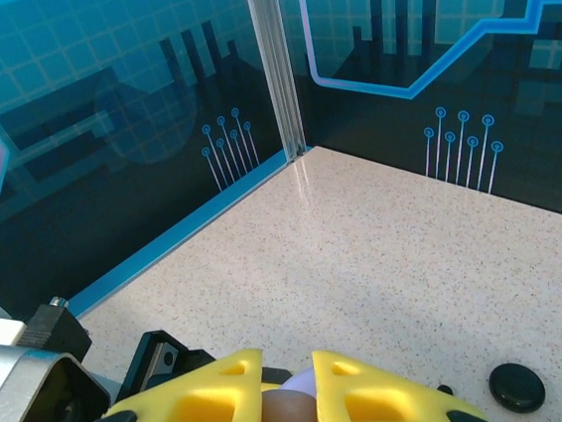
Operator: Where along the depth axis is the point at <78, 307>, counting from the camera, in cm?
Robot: 64.1 cm
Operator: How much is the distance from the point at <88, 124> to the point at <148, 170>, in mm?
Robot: 127 mm
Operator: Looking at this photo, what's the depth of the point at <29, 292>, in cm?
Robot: 61.7 cm
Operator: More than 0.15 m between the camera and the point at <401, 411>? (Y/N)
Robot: N
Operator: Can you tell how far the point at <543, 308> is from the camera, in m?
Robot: 0.454 m
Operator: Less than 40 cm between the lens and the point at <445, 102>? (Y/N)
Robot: N
